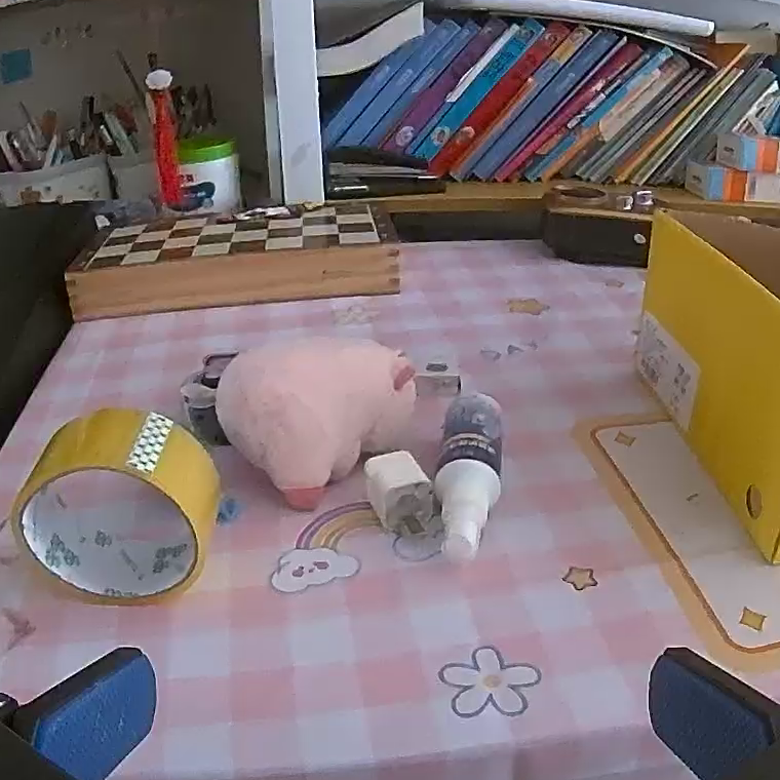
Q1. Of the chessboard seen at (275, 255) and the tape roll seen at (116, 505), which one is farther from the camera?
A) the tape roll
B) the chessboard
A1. B

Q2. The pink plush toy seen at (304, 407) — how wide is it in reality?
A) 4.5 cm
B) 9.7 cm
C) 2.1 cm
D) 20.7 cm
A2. B

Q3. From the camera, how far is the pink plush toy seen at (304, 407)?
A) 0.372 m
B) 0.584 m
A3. A

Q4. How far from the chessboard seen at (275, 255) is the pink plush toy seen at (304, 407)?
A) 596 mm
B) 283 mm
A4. B

